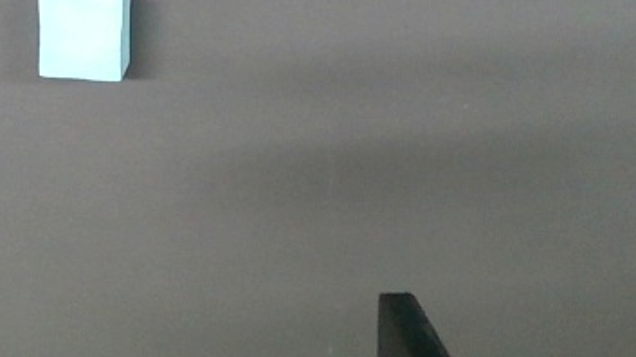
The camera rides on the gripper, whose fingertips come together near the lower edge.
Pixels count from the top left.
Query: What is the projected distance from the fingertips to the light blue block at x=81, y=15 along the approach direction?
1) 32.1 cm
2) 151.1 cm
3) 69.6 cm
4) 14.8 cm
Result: 1
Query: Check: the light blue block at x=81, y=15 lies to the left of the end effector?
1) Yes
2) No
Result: 1
